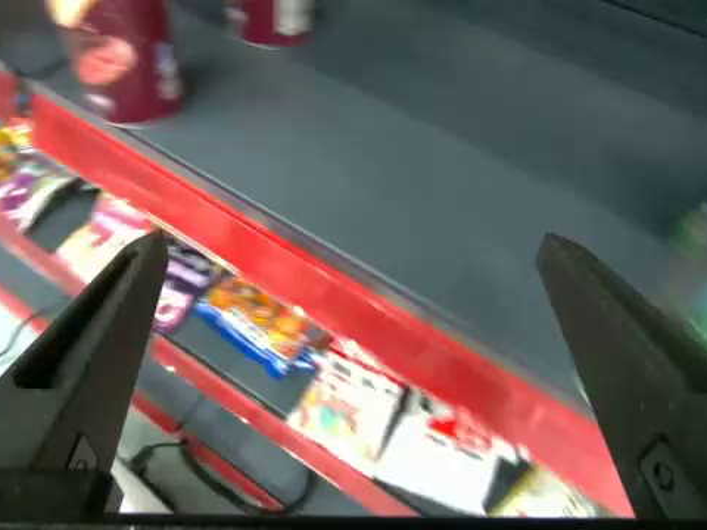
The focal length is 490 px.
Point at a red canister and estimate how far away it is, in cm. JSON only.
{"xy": [117, 31], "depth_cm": 26.5}
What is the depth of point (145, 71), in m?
0.29
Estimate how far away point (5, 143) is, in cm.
83.9
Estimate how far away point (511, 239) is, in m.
0.30
